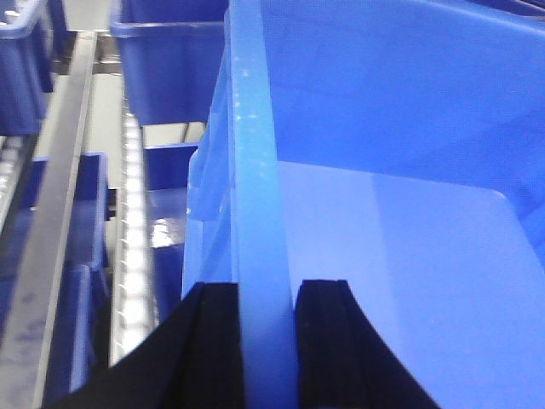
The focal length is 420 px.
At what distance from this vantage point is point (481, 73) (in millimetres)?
291

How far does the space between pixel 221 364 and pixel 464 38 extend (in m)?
0.27

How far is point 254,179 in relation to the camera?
117 millimetres

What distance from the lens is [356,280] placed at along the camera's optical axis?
31.1 centimetres

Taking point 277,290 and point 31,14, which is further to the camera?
point 31,14

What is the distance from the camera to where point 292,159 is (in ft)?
1.19

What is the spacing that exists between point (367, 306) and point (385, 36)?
18.6 cm

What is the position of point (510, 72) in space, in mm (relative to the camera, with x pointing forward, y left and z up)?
(294, -173, 79)

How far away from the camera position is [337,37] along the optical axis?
0.855 ft

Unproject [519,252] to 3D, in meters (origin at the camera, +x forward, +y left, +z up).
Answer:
(0.377, -0.229, -0.060)

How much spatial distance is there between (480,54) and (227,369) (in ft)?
0.91

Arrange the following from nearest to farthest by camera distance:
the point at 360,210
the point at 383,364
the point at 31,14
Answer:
the point at 383,364, the point at 360,210, the point at 31,14

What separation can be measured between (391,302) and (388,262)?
33 mm

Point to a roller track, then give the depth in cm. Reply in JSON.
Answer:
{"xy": [132, 222], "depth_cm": 50.7}

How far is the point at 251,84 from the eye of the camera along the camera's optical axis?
0.15 metres

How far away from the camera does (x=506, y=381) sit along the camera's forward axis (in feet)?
0.99

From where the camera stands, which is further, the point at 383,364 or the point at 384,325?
the point at 384,325

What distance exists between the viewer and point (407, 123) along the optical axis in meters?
0.33
